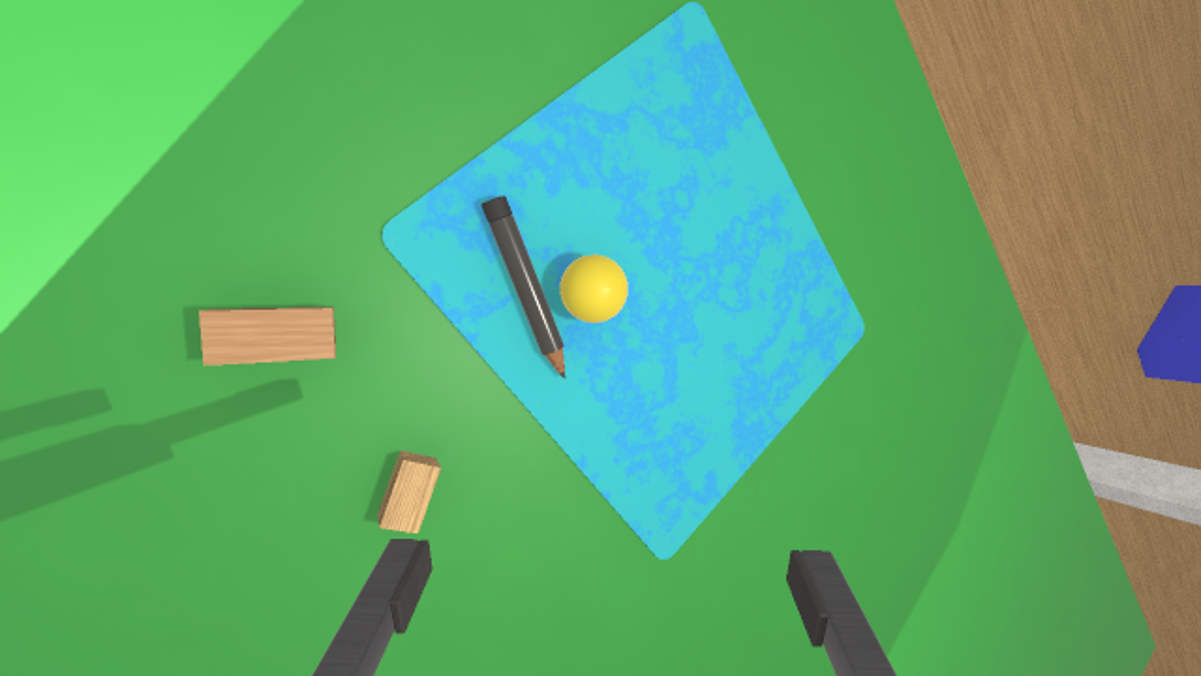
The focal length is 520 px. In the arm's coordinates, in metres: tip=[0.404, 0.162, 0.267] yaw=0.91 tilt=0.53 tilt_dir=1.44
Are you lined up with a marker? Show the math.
Marker: at (524, 280)
Where the gripper would land: (438, 378)
Gap right in the image ~ 0.056 m
Gap up in the image ~ 0.069 m
Image right, in the arm's axes = (cos(yaw), sin(yaw)) = (cos(0.91), sin(0.91)) = (0.614, 0.790)
Image up, in the arm's axes = (-sin(yaw), cos(yaw)) = (-0.790, 0.614)
Move = gap right * image right + gap up * image up = 0.056 * (0.614, 0.790) + 0.069 * (-0.790, 0.614) = (-0.020, 0.087) m
New position = tip + move = (0.404, 0.162) + (-0.020, 0.087) = (0.384, 0.249) m
Distance to move = sqrt((-0.020)**2 + 0.087**2) = 0.089 m
Lined up (within 0.02 m)? 0.089 >= 0.02, so no
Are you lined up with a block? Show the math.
Block: at (408, 492)
Where the gripper would land: (438, 378)
Gap right in the image ~ -0.023 m
Gap up in the image ~ -0.071 m
Image right, in the arm's axes = (cos(yaw), sin(yaw)) = (cos(0.91), sin(0.91)) = (0.614, 0.790)
Image up, in the arm's axes = (-sin(yaw), cos(yaw)) = (-0.790, 0.614)
Move = gap right * image right + gap up * image up = -0.023 * (0.614, 0.790) + (-0.071) * (-0.790, 0.614) = (0.042, -0.062) m
New position = tip + move = (0.404, 0.162) + (0.042, -0.062) = (0.446, 0.100) m
Distance to move = sqrt(0.042**2 + (-0.062)**2) = 0.075 m
Lined up (within 0.02 m)? 0.075 >= 0.02, so no
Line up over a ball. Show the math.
Ball: at (593, 288)
Where the gripper would land: (438, 378)
Gap right in the image ~ 0.095 m
Gap up in the image ~ 0.065 m
Image right, in the arm's axes = (cos(yaw), sin(yaw)) = (cos(0.91), sin(0.91)) = (0.614, 0.790)
Image up, in the arm's axes = (-sin(yaw), cos(yaw)) = (-0.790, 0.614)
Move = gap right * image right + gap up * image up = 0.095 * (0.614, 0.790) + 0.065 * (-0.790, 0.614) = (0.007, 0.115) m
New position = tip + move = (0.404, 0.162) + (0.007, 0.115) = (0.411, 0.277) m
Distance to move = sqrt(0.007**2 + 0.115**2) = 0.115 m
Lined up before moving (within 0.02 m)? 0.115 >= 0.02, so no
